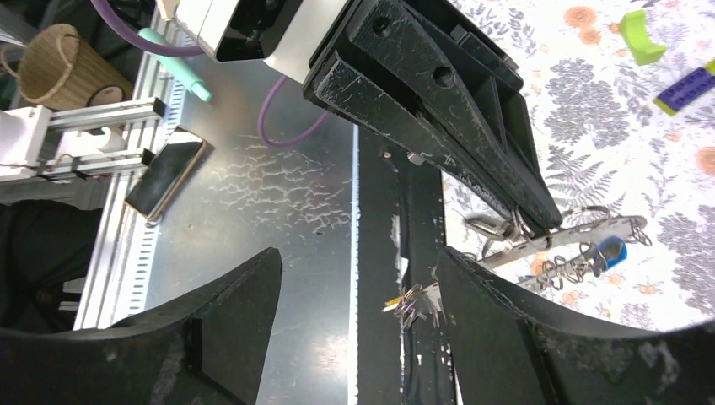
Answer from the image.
the phone span	162 millimeters
farther object (the phone | the wicker cup)	the wicker cup
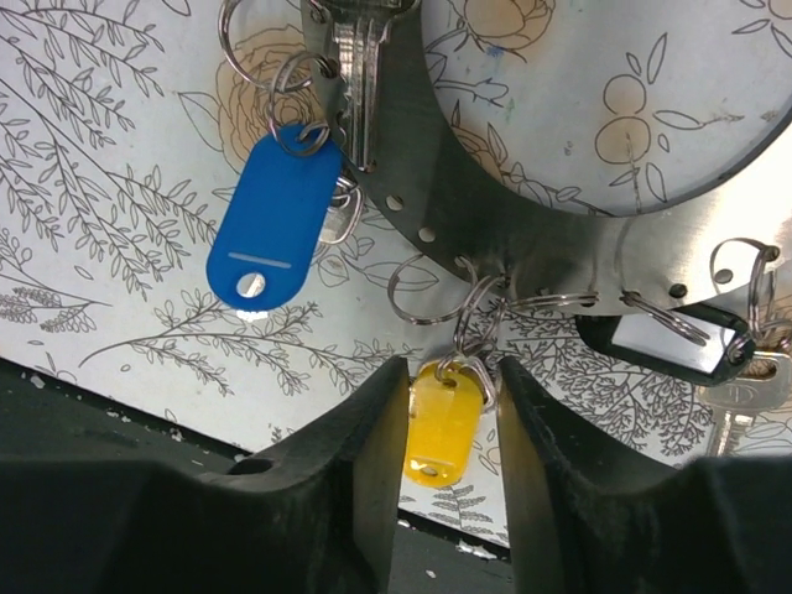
farther object (the blue key @ (265, 244) | the silver key @ (745, 396))	the silver key
